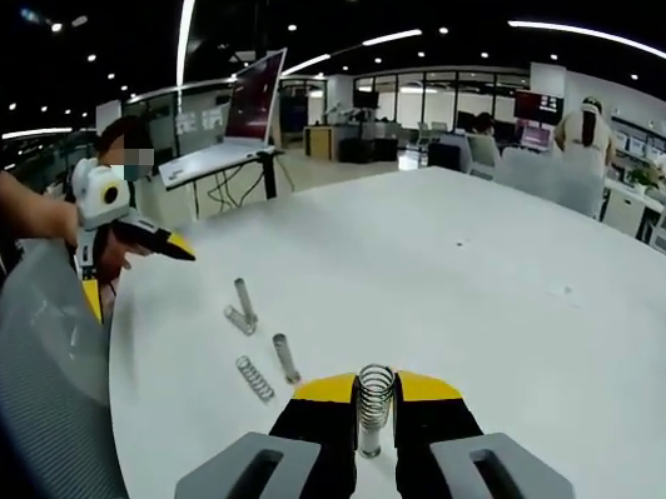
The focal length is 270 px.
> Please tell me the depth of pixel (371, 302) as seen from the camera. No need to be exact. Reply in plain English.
Relative to the camera, pixel (371, 302) sits at a depth of 0.33 m.
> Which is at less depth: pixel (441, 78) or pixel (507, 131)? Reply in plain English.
Looking at pixel (441, 78) and pixel (507, 131), what sits nearer the lens is pixel (507, 131).
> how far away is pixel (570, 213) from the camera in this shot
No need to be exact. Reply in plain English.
Pixel (570, 213) lies at roughly 0.64 m from the camera.
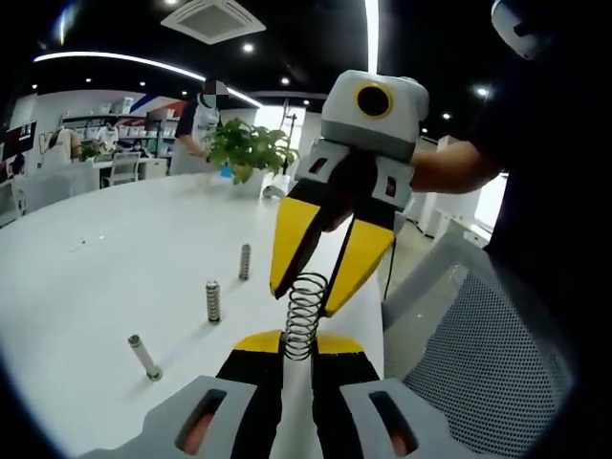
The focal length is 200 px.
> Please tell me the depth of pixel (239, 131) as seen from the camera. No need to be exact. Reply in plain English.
Relative to the camera, pixel (239, 131) sits at a depth of 0.72 m.
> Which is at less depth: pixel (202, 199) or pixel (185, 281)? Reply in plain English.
Looking at pixel (202, 199) and pixel (185, 281), what sits nearer the lens is pixel (185, 281).
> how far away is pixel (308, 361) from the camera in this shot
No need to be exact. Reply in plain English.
Pixel (308, 361) lies at roughly 0.19 m from the camera.
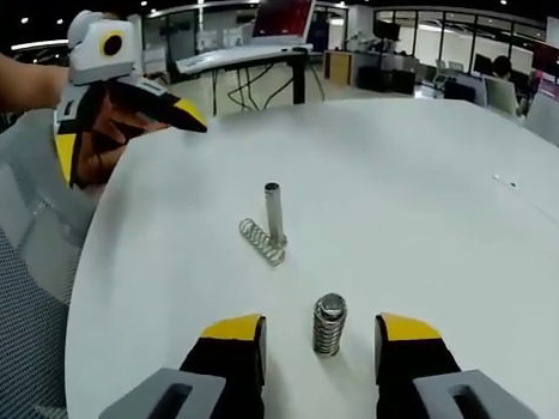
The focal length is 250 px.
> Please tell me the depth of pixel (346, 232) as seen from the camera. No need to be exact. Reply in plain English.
Relative to the camera, pixel (346, 232) sits at a depth of 0.23 m.
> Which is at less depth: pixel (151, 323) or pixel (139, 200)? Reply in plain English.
Looking at pixel (151, 323) and pixel (139, 200), what sits nearer the lens is pixel (151, 323).
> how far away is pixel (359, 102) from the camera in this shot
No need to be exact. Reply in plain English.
Pixel (359, 102) lies at roughly 0.63 m from the camera.
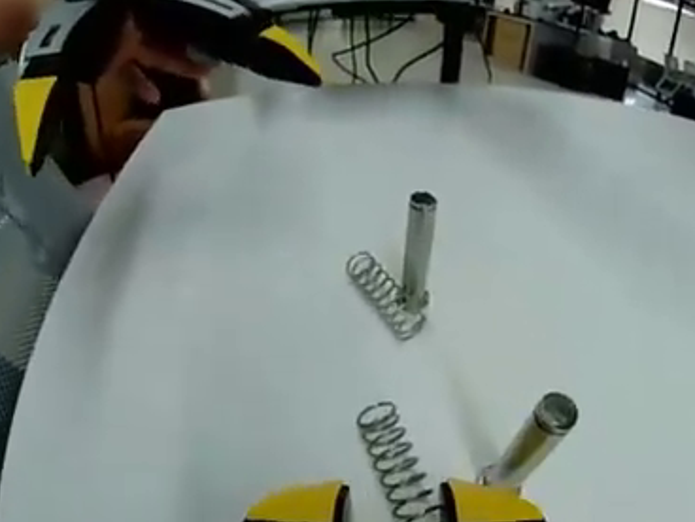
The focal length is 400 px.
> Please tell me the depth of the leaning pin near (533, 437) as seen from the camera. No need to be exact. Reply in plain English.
Relative to the camera, the leaning pin near (533, 437) sits at a depth of 0.09 m.
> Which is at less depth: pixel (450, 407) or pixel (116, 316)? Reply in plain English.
Looking at pixel (450, 407) and pixel (116, 316), what sits nearer the lens is pixel (450, 407).
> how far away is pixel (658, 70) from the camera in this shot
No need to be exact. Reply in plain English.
Pixel (658, 70) lies at roughly 3.62 m from the camera.
